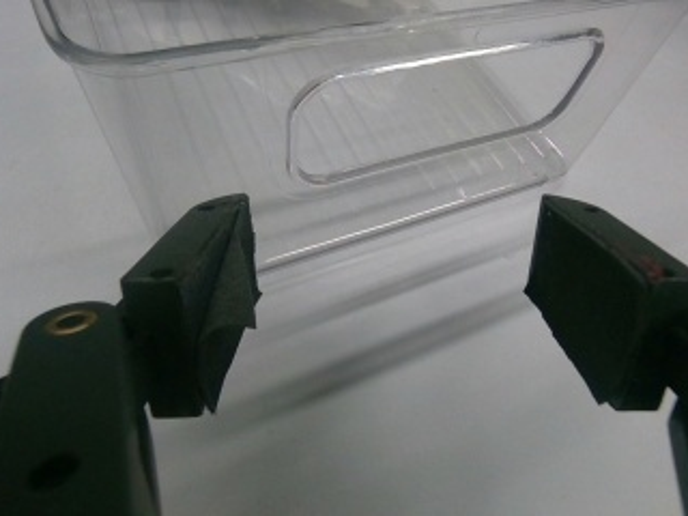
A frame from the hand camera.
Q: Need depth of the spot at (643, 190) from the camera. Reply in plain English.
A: 18.5 cm, roughly.
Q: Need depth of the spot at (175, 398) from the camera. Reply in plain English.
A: 7.9 cm, roughly.
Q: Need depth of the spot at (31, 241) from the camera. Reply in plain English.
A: 14.5 cm, roughly.
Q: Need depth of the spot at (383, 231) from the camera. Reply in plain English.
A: 16.0 cm, roughly.
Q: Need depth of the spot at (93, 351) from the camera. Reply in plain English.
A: 6.8 cm, roughly.
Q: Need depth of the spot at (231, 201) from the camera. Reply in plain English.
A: 10.3 cm, roughly.
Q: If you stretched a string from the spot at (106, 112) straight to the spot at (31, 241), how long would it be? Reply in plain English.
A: Best guess: 8.1 cm.
